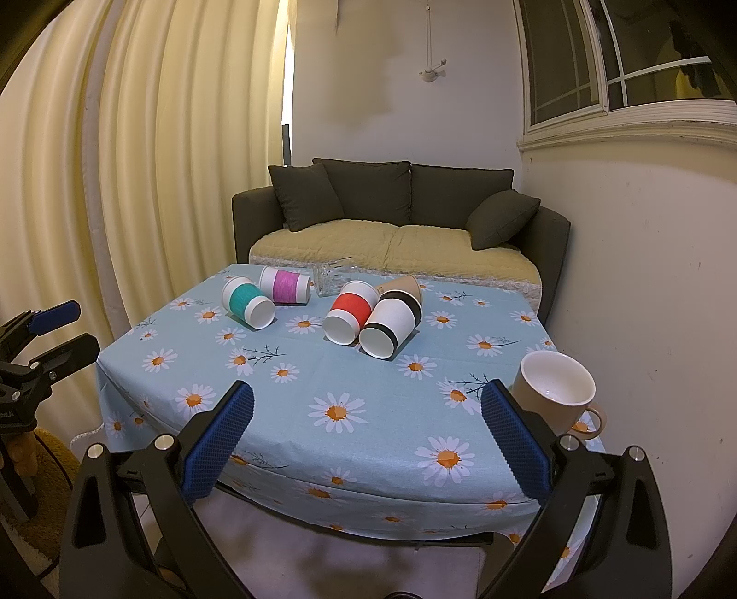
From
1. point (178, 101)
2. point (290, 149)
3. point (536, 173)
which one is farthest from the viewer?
point (290, 149)

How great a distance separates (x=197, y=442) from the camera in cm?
6.8

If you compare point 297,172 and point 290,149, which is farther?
point 290,149

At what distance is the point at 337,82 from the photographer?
4.263 ft

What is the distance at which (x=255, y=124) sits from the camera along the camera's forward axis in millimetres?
1271

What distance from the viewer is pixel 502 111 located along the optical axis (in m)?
1.163

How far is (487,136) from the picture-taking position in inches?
49.64

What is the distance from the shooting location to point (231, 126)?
109.2 centimetres

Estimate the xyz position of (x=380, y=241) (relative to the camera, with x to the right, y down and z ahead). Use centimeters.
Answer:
(6.2, -25.5, 110.2)

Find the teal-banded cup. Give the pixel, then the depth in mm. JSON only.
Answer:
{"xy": [248, 302], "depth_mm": 439}

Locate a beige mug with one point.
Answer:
[555,393]

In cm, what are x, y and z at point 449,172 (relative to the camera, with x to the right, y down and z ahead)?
(42.9, -67.8, 127.4)

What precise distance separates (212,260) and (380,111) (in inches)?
48.13

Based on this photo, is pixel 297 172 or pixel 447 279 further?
pixel 297 172

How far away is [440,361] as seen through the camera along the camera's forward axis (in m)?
0.394

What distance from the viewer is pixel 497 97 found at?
3.710 ft

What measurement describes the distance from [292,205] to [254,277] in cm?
62.0

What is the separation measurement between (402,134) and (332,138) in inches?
16.57

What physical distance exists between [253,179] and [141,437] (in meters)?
1.424
